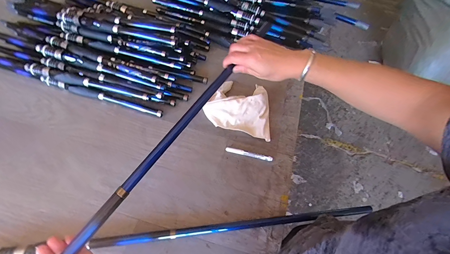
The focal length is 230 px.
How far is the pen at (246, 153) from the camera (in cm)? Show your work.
Edge pixels: (225, 148), (272, 159)
True size across the view: about 12.8 cm
Size in the image = sqrt((272 - 225)^2 + (159 - 148)^2) = 48 px
Distance from the camera = focal length * true size / size in the image = 230 * 12.8 / 48 = 61.3 cm
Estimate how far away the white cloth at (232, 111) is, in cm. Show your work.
Edge pixels: (202, 109), (269, 109)
True size across the view: about 19.1 cm
Size in the image = 269 - 202 = 67 px
Distance from the camera = focal length * true size / size in the image = 230 * 19.1 / 67 = 65.6 cm
